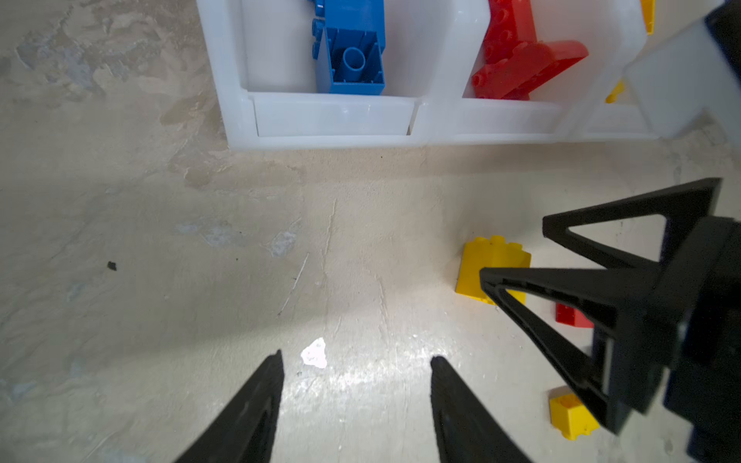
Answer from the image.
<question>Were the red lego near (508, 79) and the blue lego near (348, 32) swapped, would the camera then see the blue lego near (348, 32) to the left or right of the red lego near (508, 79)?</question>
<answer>right</answer>
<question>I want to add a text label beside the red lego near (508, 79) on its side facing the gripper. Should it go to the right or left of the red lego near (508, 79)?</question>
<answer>left</answer>
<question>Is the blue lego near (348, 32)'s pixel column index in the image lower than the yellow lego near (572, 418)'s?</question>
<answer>yes</answer>
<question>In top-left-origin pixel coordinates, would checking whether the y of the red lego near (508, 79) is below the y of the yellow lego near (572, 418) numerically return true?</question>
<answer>yes</answer>
